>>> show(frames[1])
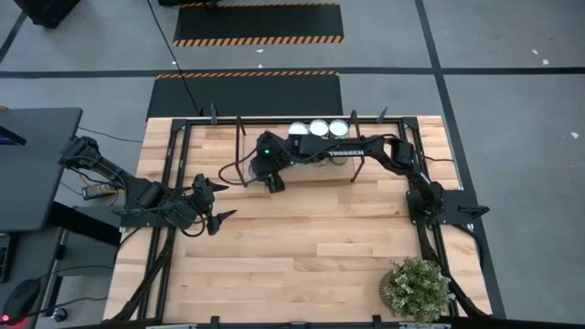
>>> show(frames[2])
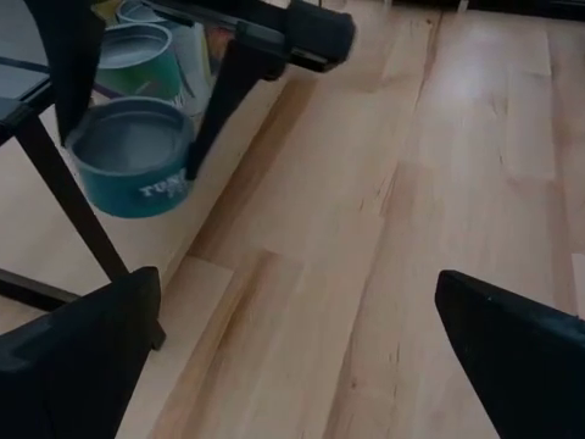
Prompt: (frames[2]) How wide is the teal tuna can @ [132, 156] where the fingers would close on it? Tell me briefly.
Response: Probably around 5.5 centimeters.

